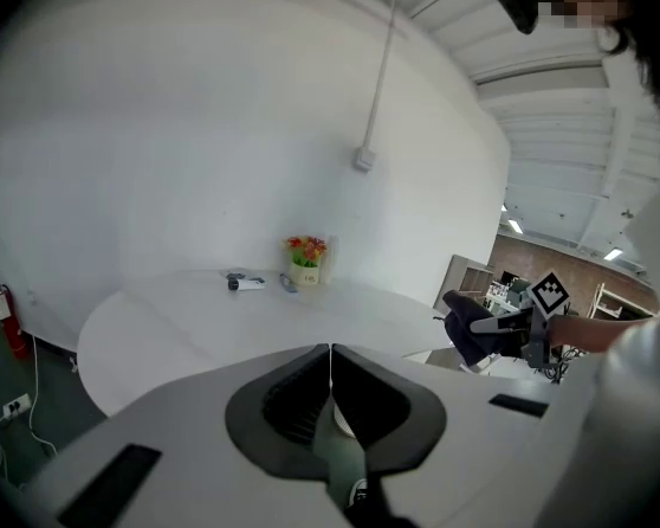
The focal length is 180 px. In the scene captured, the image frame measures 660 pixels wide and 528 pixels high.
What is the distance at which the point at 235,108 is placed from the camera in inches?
18.86

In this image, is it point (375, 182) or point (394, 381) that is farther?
point (375, 182)

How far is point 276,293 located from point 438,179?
1.137m

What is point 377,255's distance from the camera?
3.110 ft

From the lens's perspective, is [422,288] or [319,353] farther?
[422,288]

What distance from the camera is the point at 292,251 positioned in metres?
0.684

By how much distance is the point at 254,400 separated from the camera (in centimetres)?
5.2

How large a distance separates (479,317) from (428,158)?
3.255 ft

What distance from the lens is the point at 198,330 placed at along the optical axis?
1.067ft

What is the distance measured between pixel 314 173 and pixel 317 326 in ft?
1.906

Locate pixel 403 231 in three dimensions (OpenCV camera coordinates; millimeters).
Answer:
(425, -185, 974)

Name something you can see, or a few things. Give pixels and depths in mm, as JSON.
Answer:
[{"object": "tabletop", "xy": [172, 311], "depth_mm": 339}]

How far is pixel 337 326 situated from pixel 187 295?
437mm

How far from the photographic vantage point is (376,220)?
0.876 m

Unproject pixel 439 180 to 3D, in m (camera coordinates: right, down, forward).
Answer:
(0.701, -0.527, 0.972)

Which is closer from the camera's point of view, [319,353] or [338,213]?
[319,353]

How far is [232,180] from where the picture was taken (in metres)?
0.572

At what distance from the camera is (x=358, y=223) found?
84.0 cm
